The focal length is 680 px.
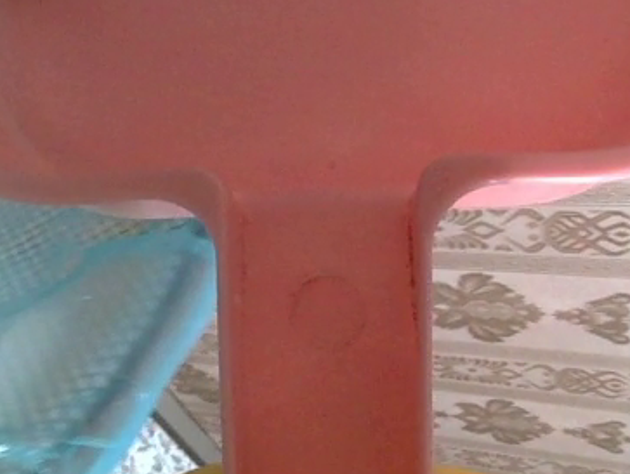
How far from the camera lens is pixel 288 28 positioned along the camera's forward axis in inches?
4.74

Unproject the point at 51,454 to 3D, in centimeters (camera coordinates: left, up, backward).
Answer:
(4.7, -3.9, -12.0)

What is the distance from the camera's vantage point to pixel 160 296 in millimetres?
149

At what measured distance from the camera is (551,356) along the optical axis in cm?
42.1

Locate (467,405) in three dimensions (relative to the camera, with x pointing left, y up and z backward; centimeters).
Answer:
(-11.4, -12.5, -49.8)

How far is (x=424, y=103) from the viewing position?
0.117 m

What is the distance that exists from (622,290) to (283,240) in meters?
0.324

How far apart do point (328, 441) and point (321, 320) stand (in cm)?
1.4

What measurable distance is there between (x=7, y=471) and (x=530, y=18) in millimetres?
119

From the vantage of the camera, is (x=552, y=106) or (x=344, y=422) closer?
(x=344, y=422)

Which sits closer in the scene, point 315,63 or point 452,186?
point 452,186

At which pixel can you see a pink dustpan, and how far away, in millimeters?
(334, 7), 120 millimeters

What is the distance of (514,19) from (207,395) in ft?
1.820

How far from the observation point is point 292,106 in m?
0.119

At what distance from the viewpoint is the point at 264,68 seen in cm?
12.0

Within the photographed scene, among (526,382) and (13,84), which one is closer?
(13,84)

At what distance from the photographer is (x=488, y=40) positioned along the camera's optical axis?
11.8 centimetres

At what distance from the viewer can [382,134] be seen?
0.116 meters
